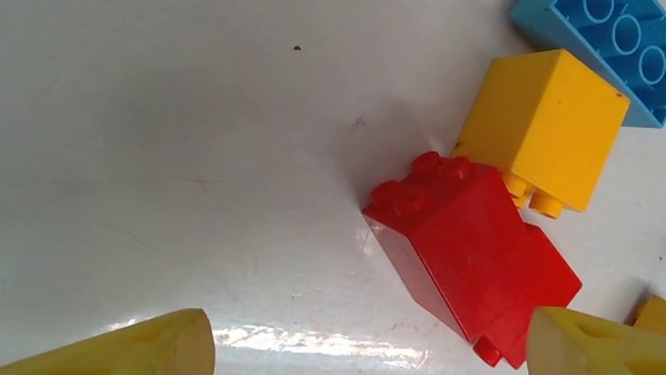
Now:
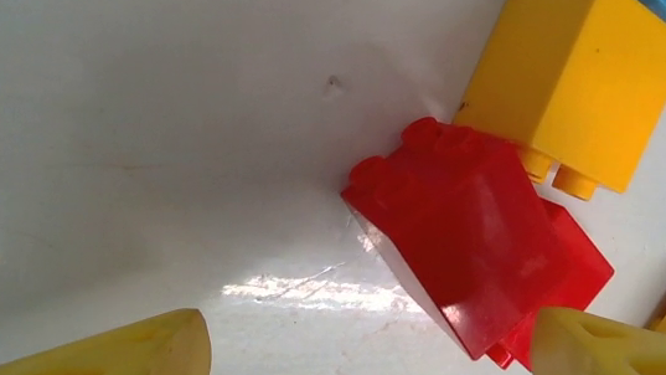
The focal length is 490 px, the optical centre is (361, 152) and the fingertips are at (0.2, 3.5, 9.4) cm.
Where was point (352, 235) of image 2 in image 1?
[370, 246]
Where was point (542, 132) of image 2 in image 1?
[519, 161]
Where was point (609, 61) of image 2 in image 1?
[568, 110]
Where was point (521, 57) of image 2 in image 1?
[503, 107]
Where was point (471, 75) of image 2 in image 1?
[465, 120]
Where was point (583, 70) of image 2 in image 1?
[549, 116]
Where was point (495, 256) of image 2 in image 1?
[486, 256]
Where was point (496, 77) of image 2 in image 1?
[484, 122]
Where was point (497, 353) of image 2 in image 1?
[487, 351]
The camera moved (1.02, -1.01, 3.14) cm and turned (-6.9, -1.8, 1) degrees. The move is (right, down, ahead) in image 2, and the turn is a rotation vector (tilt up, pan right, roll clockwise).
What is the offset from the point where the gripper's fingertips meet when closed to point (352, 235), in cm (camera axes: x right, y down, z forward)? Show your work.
In image 1: (370, 246)
Lens distortion: small
Without the rotation = (370, 246) rotated by (6.9, 1.8, -1) degrees = (386, 186)
Shift in y = 186 - 235 = -49 px
Pixels from centre = 186 - 152 = 34 px
Depth = (focal length * move down - pixels from centre * move ahead) / shift = (490 * (-1.01) - 34 * 3.14) / (-49) = (-494.9 - 106.76) / (-49) = -601.66 / (-49) = 12.3 cm
Right of the camera = (x - centre x) * depth / focal length = (352 - 361) * 12.3 / 490 = -0.2 cm
Down from the camera = (y - centre y) * depth / focal length = (235 - 152) * 12.3 / 490 = 2.1 cm
From the fingertips = (right, down, depth) - fingertips = (-0.2, 2.1, 12.3) - (0.2, 3.5, 9.4) = (-0.4, -1.4, 2.9) cm
Is that point where the fingertips would close? no
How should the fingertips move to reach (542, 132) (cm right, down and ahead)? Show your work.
In image 1: (519, 161)
Lens distortion: small
Without the rotation = (519, 161) rotated by (6.9, 1.8, -1) degrees = (537, 99)
Shift in y = 99 - 132 = -33 px
Pixels from centre = 99 - 152 = -53 px
Depth = (focal length * move down - pixels from centre * move ahead) / shift = (490 * (-1.01) - (-53) * 3.14) / (-33) = (-494.9 - (-166.42)) / (-33) = -328.48 / (-33) = 10.0 cm
Right of the camera = (x - centre x) * depth / focal length = (542 - 361) * 10.0 / 490 = 3.7 cm
Down from the camera = (y - centre y) * depth / focal length = (132 - 152) * 10.0 / 490 = -0.4 cm
From the fingertips = (right, down, depth) - fingertips = (3.7, -0.4, 10.0) - (0.2, 3.5, 9.4) = (3.5, -3.9, 0.6) cm
Is that point where the fingertips would close? no
